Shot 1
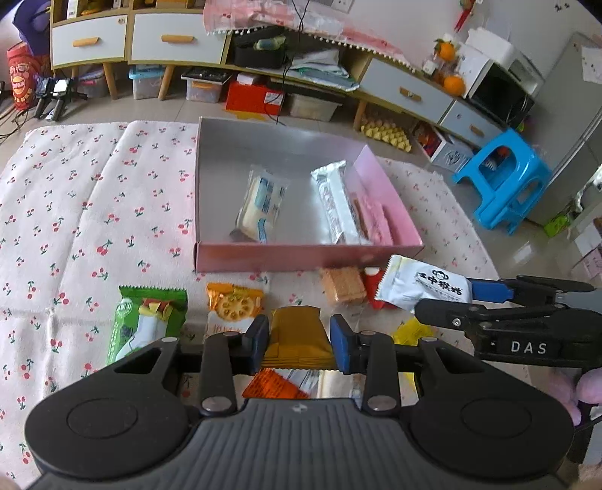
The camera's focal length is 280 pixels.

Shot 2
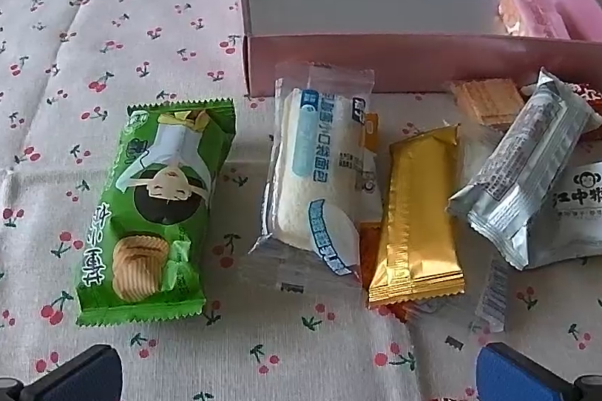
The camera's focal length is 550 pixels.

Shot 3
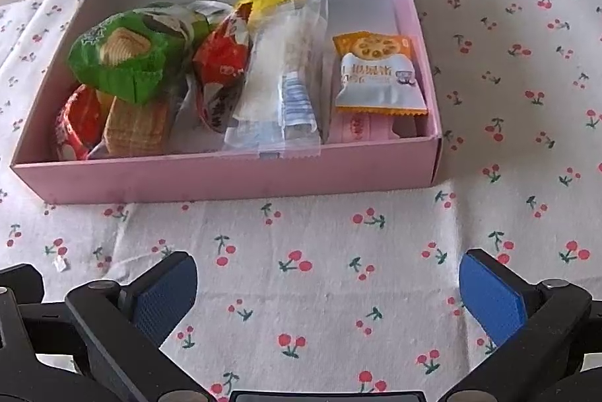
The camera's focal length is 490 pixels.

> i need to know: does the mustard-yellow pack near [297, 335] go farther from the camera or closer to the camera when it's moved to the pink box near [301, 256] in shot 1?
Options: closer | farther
farther
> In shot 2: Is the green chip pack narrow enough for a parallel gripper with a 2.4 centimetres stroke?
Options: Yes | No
No
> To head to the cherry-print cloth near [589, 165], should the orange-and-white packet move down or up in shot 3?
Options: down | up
down
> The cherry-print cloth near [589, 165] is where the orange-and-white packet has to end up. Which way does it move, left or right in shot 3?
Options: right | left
right
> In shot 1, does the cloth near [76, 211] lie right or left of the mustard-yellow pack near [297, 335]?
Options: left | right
left
